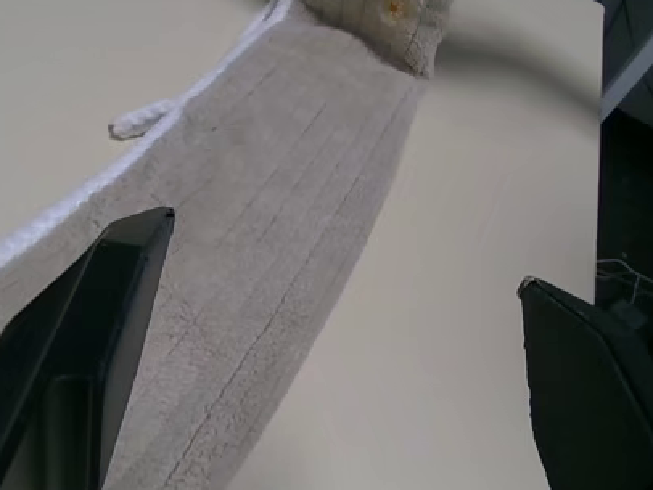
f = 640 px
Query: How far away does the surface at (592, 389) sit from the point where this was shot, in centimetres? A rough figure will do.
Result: It's 10 cm away.
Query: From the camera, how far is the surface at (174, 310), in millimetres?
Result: About 235 mm from the camera.
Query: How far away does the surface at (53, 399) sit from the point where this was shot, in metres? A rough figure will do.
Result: 0.08 m or so.
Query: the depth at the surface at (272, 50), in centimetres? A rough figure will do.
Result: That's 36 cm.
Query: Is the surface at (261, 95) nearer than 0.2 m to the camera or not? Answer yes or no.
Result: No.
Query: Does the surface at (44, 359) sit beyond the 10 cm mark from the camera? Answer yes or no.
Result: No.
